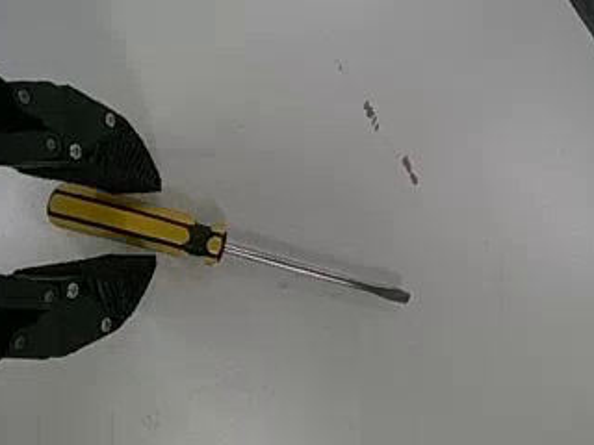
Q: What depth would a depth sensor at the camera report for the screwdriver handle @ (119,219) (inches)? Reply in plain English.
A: The scene depth at the screwdriver handle @ (119,219) is 6.6 inches.
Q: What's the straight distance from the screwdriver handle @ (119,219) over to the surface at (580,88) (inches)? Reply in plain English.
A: distance from the screwdriver handle @ (119,219) to the surface at (580,88) is roughly 9.9 inches
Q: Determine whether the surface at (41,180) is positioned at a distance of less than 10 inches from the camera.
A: Yes
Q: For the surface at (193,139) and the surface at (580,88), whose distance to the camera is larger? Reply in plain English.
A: Comparing the surface at (580,88) and the surface at (193,139), the more distant object is the surface at (580,88).
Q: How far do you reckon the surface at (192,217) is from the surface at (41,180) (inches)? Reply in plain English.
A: Between the surface at (192,217) and the surface at (41,180), the distance is 2.7 inches.
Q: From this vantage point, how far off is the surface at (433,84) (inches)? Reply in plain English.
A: The distance between the lens and the surface at (433,84) is 8.3 inches.
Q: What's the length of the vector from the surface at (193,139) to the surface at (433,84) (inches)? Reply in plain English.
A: Going straight from the surface at (193,139) to the surface at (433,84) covers 5.0 inches.
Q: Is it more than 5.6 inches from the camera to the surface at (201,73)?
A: Yes
